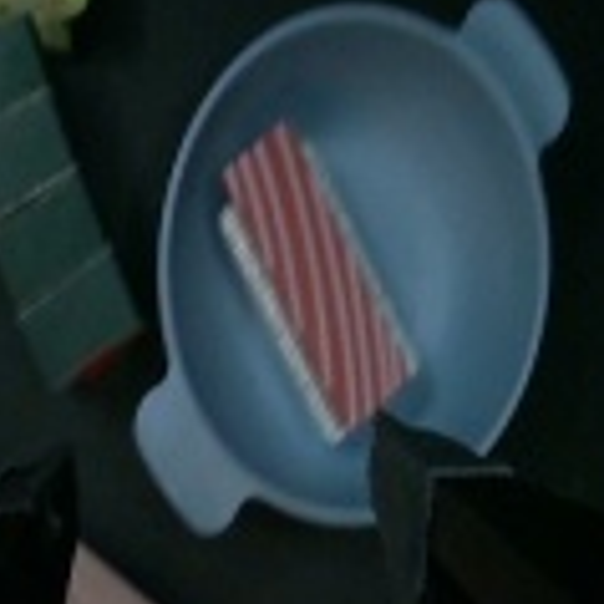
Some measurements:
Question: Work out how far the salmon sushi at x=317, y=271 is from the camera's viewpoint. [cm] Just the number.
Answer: 27

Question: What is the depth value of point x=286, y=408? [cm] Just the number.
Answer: 28

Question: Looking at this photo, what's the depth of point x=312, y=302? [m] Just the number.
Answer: 0.27

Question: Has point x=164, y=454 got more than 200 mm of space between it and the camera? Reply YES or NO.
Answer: YES

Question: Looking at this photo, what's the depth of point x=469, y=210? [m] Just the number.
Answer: 0.29

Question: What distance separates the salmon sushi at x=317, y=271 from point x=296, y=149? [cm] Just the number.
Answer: 3

